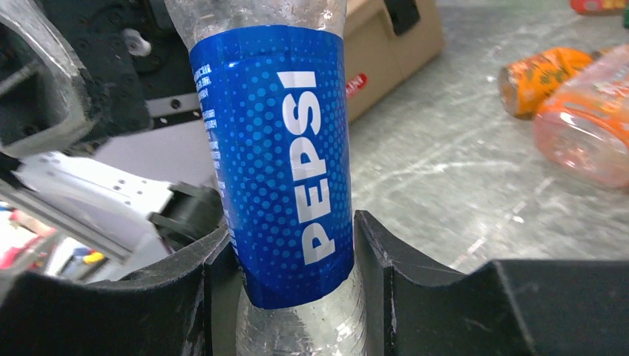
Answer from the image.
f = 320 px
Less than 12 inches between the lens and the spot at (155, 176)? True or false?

False

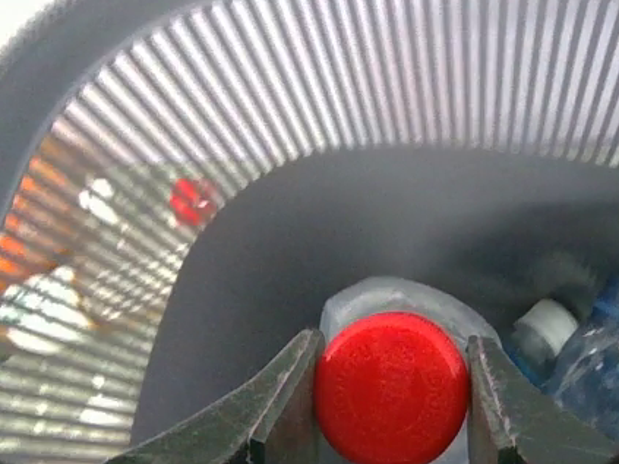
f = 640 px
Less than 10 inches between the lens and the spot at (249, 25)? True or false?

True

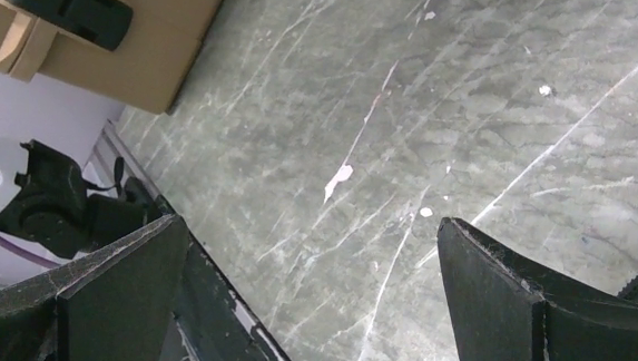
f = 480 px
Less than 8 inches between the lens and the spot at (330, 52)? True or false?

False

